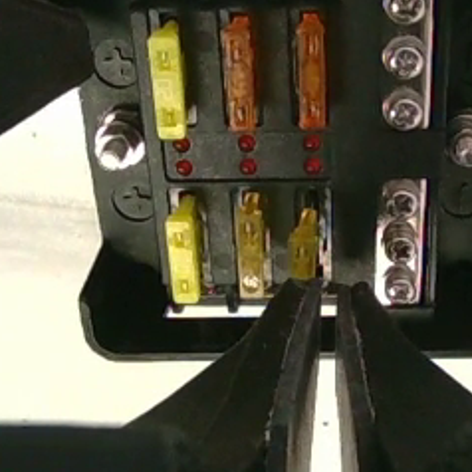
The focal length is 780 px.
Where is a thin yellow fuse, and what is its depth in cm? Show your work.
Position in the image: (165, 40)
Edges: (161, 26), (175, 140)
Size in the image = sqrt((175 - 161)**2 + (140 - 26)**2) = 115 px
Real size ~ 2.0 cm
Distance = focal length * real size / size in the image = 780 * 2.0 / 115 = 13.6 cm
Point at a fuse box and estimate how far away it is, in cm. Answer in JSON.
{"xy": [298, 94], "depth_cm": 14.1}
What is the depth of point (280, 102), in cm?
14.2
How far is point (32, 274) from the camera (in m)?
0.184
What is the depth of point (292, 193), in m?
0.151
